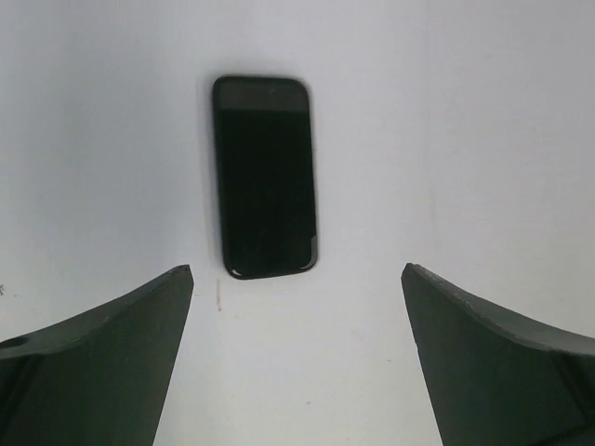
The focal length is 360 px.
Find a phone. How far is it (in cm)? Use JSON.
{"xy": [261, 113], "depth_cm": 27.1}
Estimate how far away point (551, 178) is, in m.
0.390
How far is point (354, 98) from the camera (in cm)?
30.6
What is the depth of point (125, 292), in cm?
25.5
